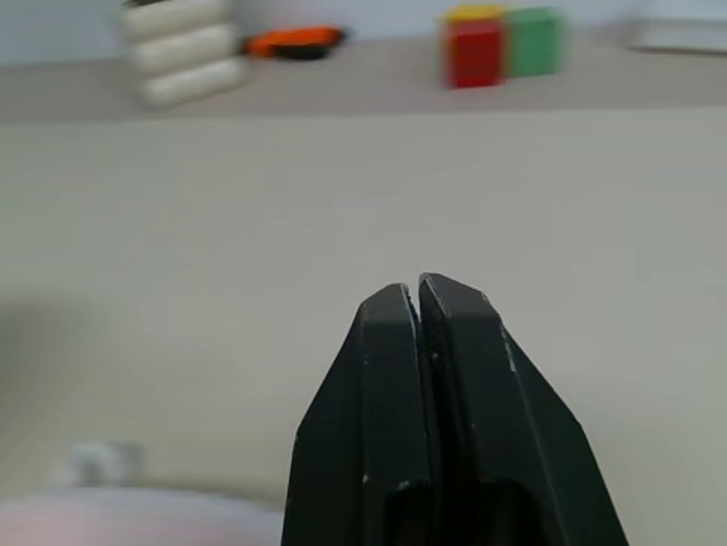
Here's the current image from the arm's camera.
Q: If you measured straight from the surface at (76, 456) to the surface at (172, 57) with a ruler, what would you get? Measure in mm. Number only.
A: 377
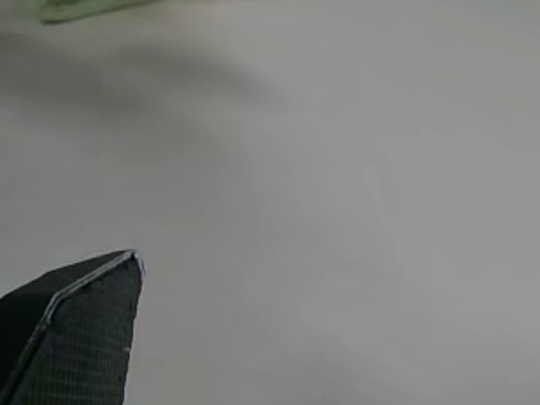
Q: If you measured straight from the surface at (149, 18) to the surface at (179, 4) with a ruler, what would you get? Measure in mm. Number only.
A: 31
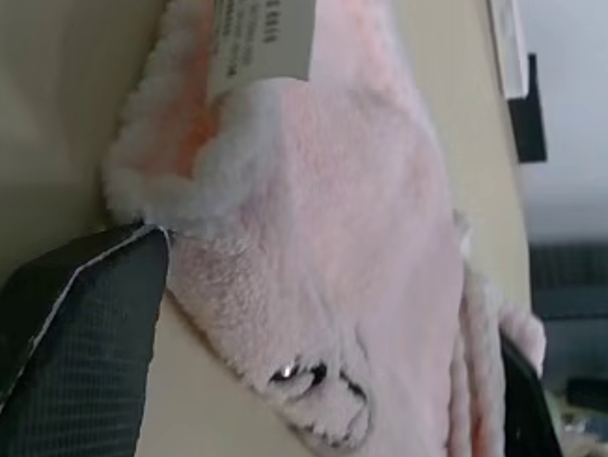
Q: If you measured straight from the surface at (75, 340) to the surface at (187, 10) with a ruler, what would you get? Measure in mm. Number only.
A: 61
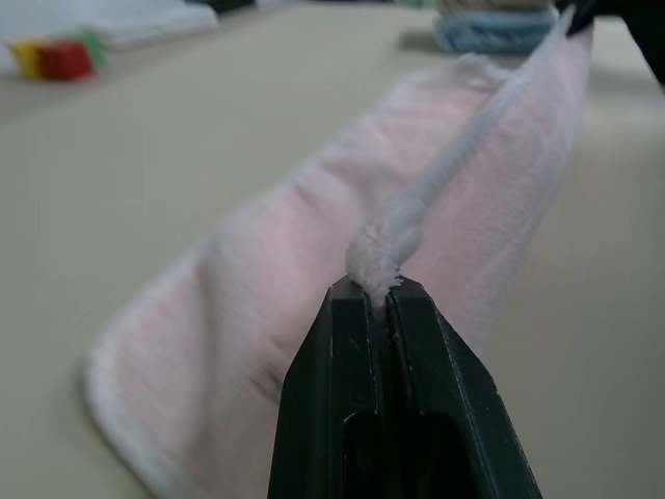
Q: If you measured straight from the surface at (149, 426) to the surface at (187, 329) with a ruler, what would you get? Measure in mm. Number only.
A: 42
